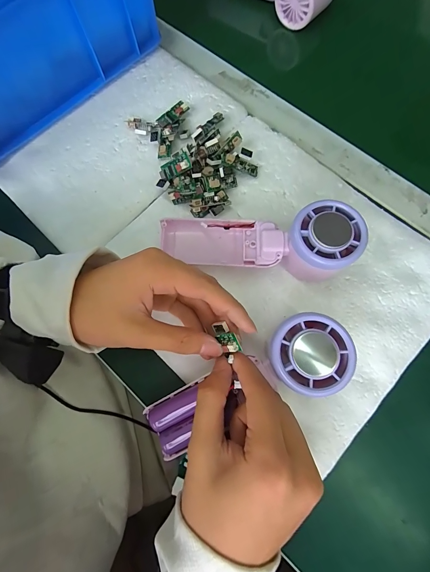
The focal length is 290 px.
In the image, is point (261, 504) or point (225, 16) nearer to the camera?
point (261, 504)

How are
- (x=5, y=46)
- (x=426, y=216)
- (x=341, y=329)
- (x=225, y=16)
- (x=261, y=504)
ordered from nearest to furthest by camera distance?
(x=261, y=504)
(x=341, y=329)
(x=5, y=46)
(x=426, y=216)
(x=225, y=16)

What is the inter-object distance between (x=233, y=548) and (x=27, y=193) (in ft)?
1.10

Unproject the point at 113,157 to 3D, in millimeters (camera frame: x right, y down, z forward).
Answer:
(-109, -138, 300)

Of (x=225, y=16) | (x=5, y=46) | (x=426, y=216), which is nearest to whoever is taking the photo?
(x=5, y=46)

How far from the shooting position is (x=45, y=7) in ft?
0.75

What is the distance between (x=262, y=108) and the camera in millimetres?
338

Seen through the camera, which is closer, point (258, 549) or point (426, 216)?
point (258, 549)

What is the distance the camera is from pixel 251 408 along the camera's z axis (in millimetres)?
193

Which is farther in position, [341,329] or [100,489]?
[100,489]

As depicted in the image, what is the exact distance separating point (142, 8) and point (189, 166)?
7.79 inches

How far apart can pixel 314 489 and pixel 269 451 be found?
0.117 feet

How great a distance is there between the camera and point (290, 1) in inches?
13.31

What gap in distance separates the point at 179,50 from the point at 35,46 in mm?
173

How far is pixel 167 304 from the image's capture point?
0.804ft

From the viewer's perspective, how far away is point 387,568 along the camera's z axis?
0.916 feet

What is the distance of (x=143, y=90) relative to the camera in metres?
0.32

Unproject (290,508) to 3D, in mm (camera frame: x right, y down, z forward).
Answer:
(41, 122, 172)

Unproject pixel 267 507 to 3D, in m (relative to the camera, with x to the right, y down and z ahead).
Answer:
(0.028, 0.119, 0.168)

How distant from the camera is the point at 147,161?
29.8cm

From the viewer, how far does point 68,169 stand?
0.963 ft

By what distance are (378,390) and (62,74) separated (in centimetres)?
42.8

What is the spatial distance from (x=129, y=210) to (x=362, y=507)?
1.216 ft
